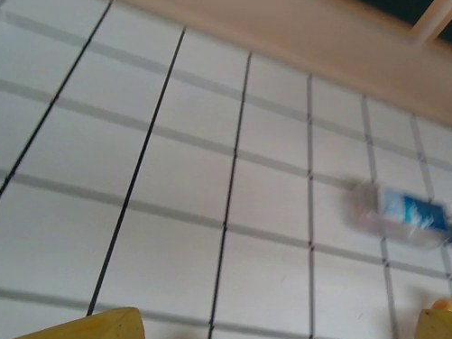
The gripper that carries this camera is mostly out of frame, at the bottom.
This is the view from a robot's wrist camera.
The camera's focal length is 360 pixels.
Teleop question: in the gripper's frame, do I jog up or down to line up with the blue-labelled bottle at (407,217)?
down
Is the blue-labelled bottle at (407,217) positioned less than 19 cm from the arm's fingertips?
no
